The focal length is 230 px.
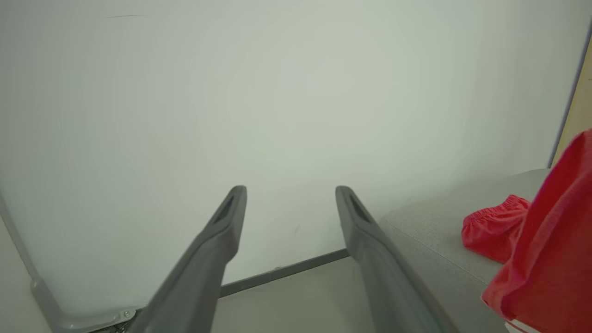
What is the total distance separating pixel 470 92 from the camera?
1.029 m

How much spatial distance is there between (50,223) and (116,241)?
0.169 m

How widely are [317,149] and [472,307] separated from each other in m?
0.602

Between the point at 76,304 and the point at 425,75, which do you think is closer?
the point at 76,304

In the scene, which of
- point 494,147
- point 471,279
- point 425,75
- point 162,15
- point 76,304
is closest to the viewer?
point 471,279

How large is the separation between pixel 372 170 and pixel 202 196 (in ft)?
2.192

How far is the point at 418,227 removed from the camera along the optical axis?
23.61 inches

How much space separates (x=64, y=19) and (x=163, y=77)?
239mm

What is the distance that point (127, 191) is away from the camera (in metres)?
0.636

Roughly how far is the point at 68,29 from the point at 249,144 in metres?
0.518

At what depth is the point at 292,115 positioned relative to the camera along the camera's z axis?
0.752m

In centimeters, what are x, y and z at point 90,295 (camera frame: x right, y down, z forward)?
(-64.2, 37.2, 66.6)

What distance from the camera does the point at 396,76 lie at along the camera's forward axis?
851 millimetres

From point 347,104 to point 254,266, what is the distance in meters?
0.705

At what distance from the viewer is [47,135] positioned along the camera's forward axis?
535 mm

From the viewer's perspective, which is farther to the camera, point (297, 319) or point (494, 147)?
point (494, 147)

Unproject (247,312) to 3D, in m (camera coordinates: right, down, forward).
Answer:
(-0.172, 0.478, 0.781)

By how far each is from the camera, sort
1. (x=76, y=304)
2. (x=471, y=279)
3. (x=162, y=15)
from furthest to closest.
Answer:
(x=76, y=304) → (x=162, y=15) → (x=471, y=279)

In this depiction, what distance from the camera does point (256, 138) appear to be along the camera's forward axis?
73.1 centimetres

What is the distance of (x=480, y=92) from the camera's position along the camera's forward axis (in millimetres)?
1053

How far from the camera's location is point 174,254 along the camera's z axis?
73.5 centimetres

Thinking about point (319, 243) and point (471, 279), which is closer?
point (471, 279)

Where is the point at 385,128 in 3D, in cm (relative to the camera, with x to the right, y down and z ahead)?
(36.5, -19.8, 90.7)
